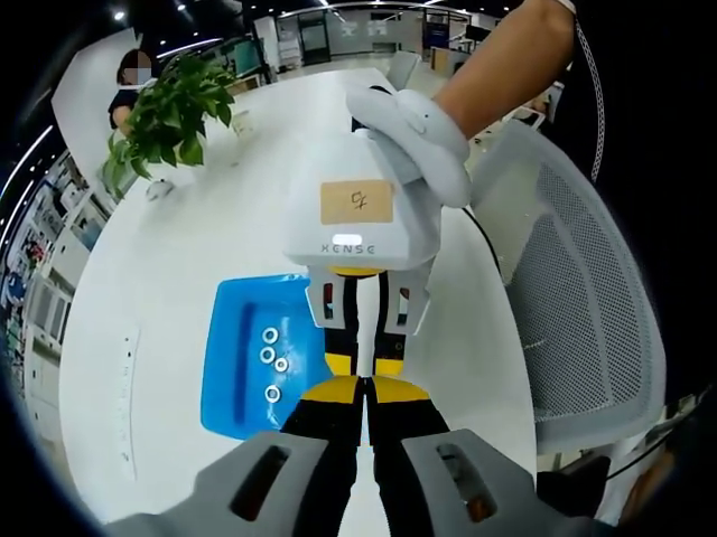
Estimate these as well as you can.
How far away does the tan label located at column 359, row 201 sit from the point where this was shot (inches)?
3 inches
